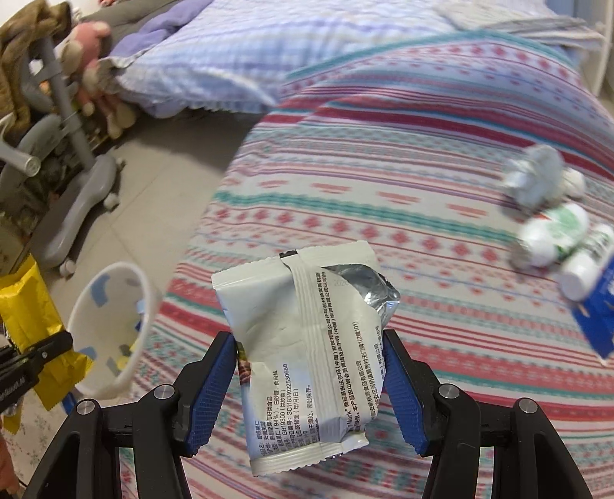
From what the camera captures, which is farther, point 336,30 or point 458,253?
point 336,30

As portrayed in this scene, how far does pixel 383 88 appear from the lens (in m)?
0.298

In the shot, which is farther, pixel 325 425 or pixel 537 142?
pixel 537 142

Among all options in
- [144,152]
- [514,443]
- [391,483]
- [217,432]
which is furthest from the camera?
[144,152]

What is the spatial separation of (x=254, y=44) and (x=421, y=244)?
0.513 meters

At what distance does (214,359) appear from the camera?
0.079 m

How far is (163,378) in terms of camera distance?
8.73 inches

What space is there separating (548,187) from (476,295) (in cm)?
13.4

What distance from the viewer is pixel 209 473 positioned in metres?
0.167

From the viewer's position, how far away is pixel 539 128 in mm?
239

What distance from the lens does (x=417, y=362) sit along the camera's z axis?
0.077 meters

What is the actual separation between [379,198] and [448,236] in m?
0.076

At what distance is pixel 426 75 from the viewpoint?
255mm

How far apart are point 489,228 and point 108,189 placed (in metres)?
1.182

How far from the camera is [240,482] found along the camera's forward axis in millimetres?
161

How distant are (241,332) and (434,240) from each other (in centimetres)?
19.8

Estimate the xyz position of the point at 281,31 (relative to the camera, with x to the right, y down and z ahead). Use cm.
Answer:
(-5.1, -42.9, 41.2)

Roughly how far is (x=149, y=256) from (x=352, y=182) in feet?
2.225

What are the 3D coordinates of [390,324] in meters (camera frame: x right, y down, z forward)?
(0.061, 0.048, 0.205)

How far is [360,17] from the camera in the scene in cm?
35.0

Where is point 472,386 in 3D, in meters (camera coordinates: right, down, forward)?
(0.117, 0.090, 0.167)

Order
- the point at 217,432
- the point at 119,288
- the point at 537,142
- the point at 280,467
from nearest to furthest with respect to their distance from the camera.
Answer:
the point at 280,467 → the point at 217,432 → the point at 537,142 → the point at 119,288
